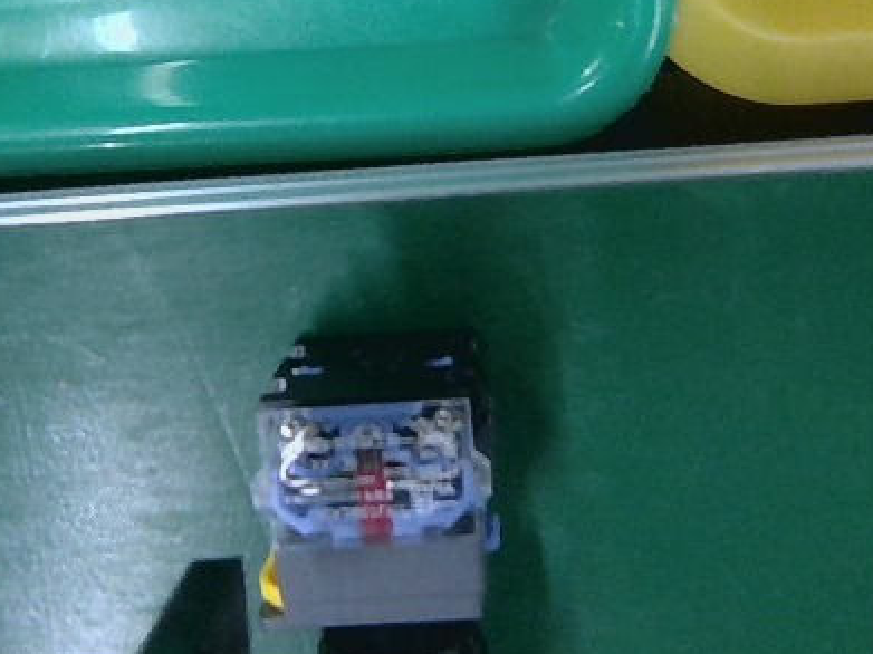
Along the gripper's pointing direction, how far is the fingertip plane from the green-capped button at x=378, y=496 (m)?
Roughly 0.031 m.

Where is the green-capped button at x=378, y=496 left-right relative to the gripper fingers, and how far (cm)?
3.0 cm left.

